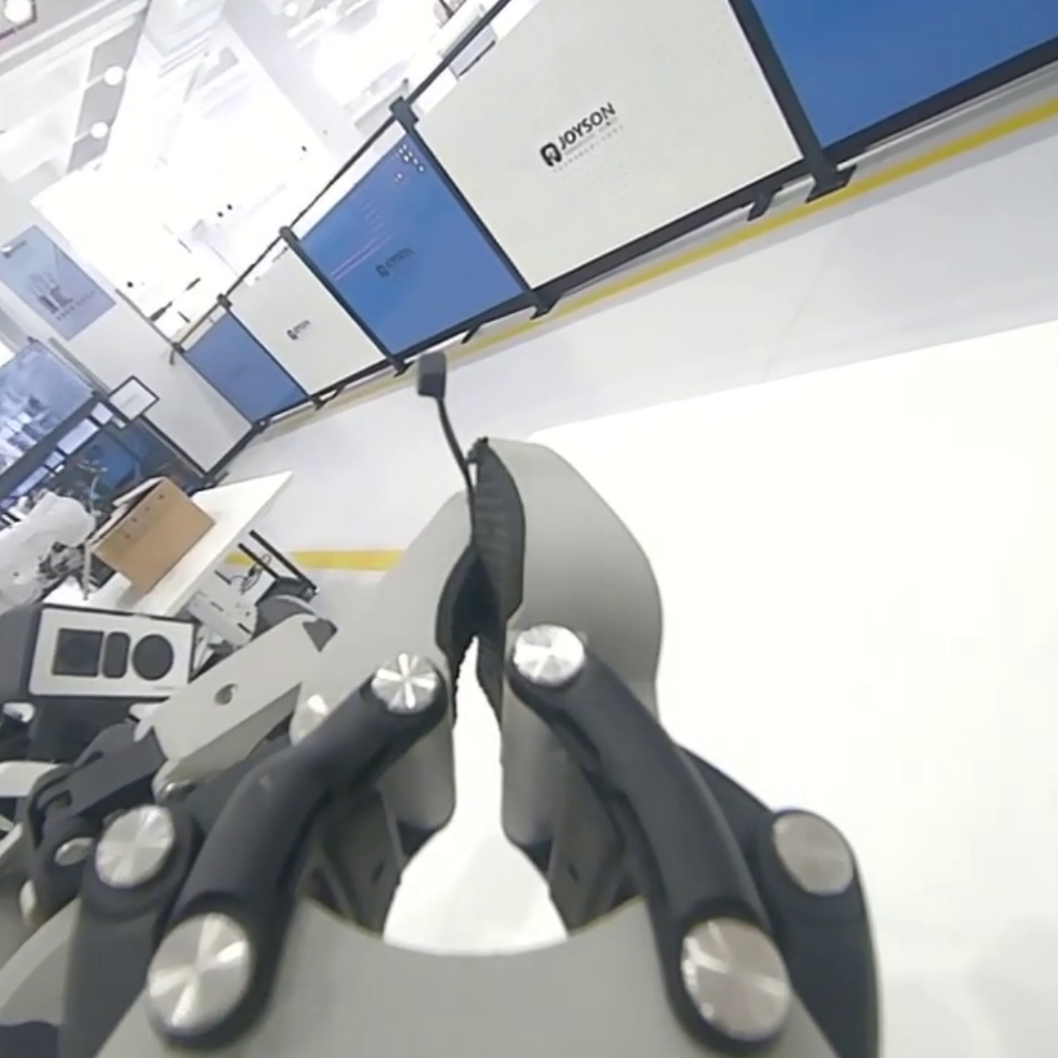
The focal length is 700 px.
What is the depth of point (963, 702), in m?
0.278
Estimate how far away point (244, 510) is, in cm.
159.4
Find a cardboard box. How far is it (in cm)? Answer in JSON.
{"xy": [157, 524], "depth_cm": 159.3}
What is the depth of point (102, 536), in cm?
156.1
